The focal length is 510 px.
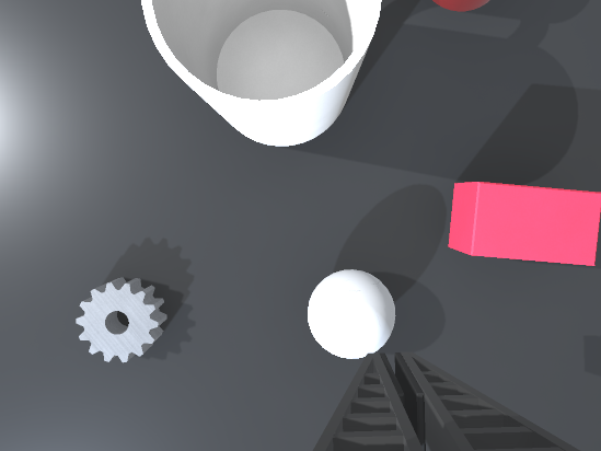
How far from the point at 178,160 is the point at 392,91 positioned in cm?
11.7

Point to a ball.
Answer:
(351, 313)

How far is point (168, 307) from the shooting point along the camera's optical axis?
0.28m

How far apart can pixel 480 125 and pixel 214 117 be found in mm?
140

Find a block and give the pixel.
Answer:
[526,222]

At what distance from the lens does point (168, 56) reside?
0.15 m

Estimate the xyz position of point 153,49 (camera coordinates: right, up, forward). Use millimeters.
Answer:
(-76, 91, 267)

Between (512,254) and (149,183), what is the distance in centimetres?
18.4

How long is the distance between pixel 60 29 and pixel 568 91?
266 millimetres

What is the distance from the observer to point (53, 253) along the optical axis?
27.4cm

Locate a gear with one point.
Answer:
(108, 323)

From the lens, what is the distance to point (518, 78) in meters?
0.27

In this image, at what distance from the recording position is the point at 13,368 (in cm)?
27.8

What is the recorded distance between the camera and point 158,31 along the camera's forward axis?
0.504ft

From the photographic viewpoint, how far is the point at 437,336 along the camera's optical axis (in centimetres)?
27.3

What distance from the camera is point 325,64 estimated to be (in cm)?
26.2

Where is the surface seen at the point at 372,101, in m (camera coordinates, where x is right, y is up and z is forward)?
(0.038, 0.065, 0.267)

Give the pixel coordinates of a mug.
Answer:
(265, 34)
